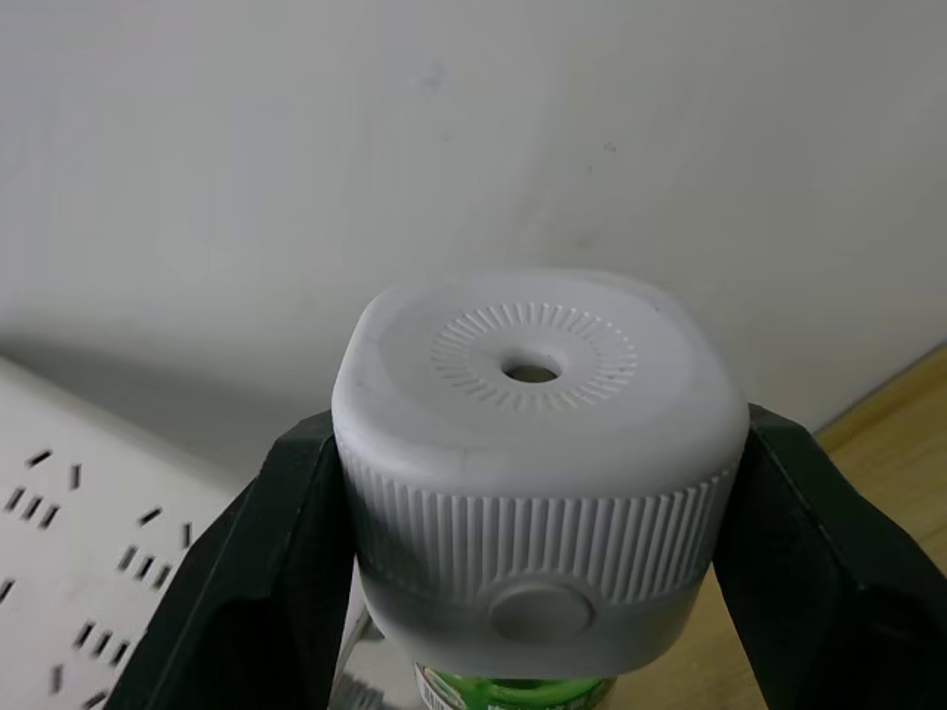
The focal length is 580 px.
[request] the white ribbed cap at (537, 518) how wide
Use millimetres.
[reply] 49mm
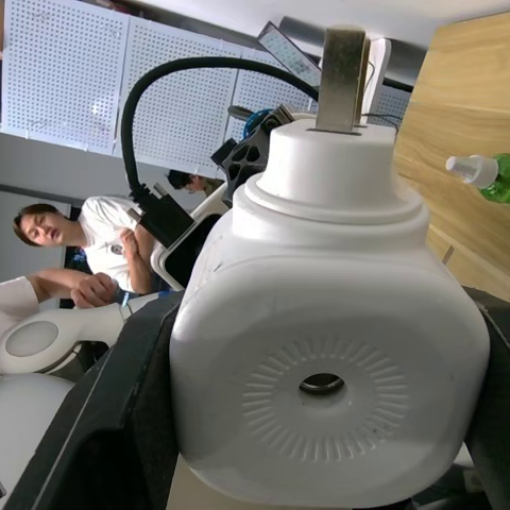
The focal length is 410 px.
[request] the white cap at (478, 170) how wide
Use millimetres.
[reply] 25mm
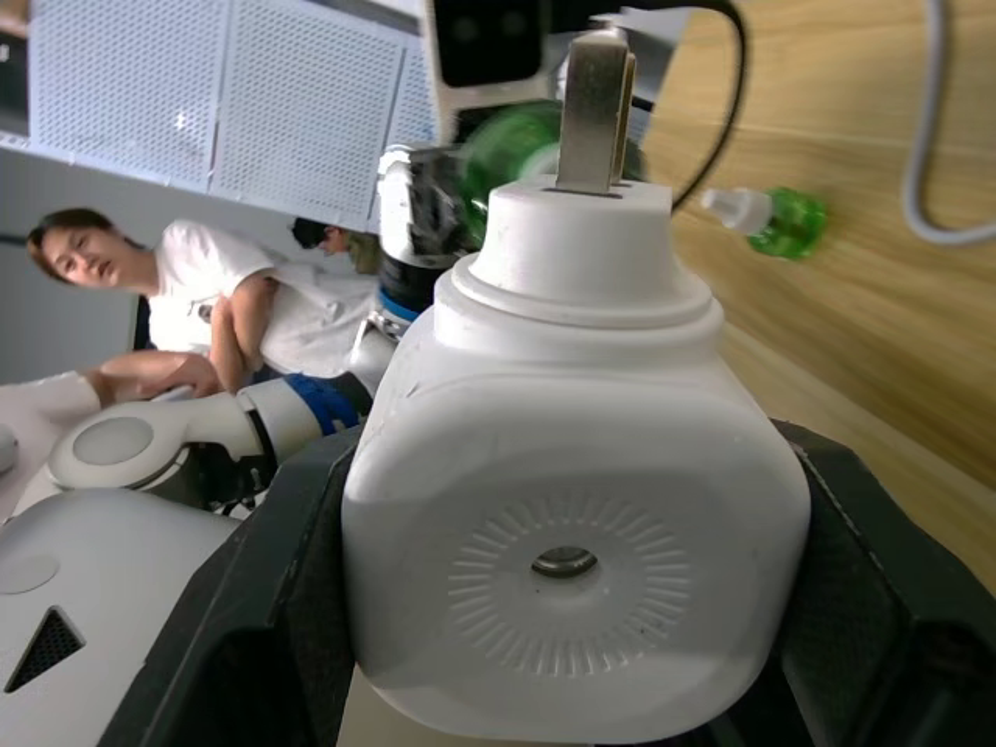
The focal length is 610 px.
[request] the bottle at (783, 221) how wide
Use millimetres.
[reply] 41mm
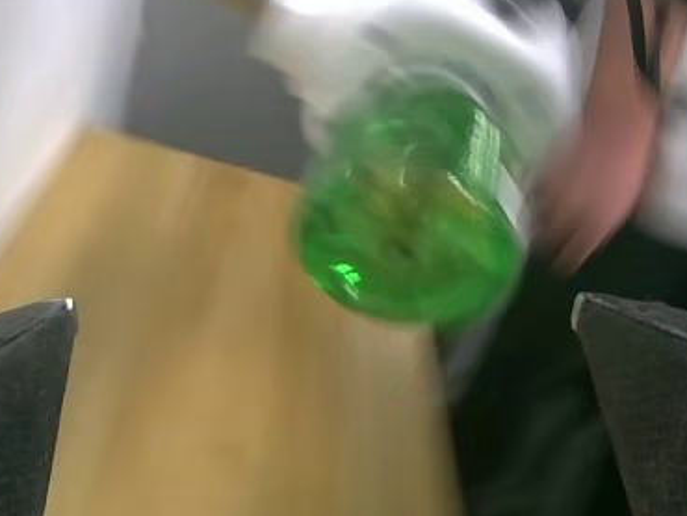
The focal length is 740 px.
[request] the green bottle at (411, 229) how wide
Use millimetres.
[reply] 44mm
